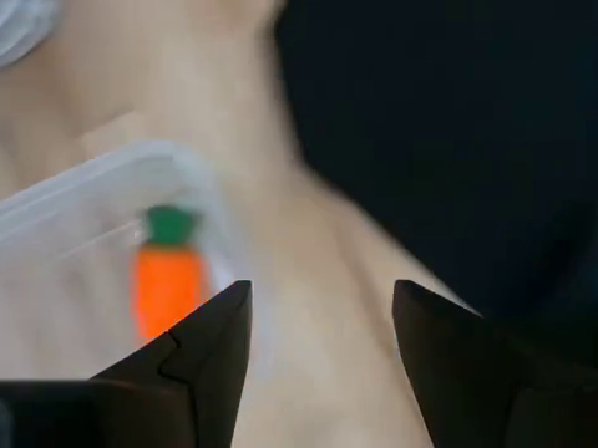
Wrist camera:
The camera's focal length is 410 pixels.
Where along the depth axis is the spot at pixel x=262, y=356, counting from the camera in mm? Answer: Around 267mm.
Tell me how far into the scene the spot at pixel x=567, y=259 sits, measured from the camera. [mm] Answer: Looks like 250mm.
Checking: how far is the spot at pixel x=425, y=330 from my camera right now in mm? Answer: Looks like 87mm.
Depth estimate for the spot at pixel x=279, y=346, please. [mm] Answer: 267mm, roughly.
